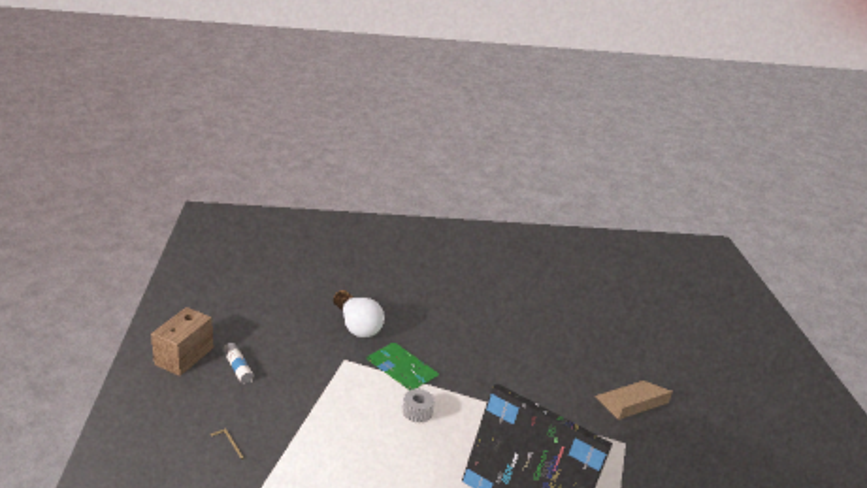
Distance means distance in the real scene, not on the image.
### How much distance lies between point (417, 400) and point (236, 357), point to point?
237 mm.

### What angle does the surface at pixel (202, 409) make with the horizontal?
0 degrees.

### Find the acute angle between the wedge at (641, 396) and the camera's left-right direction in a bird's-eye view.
30 degrees.

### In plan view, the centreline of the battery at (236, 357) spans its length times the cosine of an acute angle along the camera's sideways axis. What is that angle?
59 degrees.

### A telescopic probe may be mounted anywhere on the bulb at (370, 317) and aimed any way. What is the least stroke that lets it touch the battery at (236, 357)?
148 mm.

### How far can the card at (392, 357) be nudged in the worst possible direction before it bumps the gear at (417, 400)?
19 mm.

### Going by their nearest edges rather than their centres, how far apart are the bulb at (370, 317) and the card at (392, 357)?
22 mm.

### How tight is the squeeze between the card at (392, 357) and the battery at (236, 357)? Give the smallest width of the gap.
153 mm.

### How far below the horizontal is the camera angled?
30 degrees.

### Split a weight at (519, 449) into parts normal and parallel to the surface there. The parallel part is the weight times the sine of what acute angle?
75 degrees.

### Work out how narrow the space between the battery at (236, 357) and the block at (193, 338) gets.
21 mm.

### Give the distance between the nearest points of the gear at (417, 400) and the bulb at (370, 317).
124 mm.

